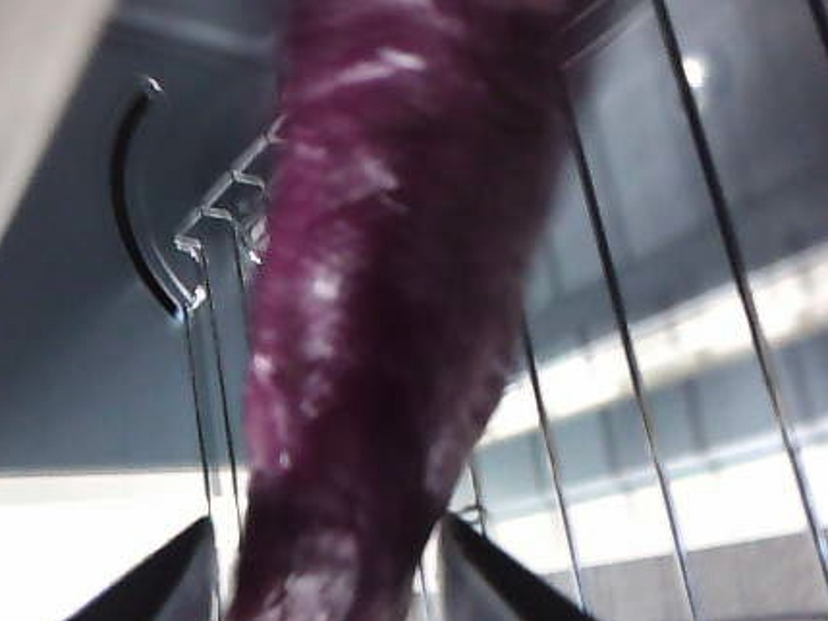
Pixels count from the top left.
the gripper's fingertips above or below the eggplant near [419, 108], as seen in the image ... below
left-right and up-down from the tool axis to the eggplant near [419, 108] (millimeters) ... right: 12 and up: 63
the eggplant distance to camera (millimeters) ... 117
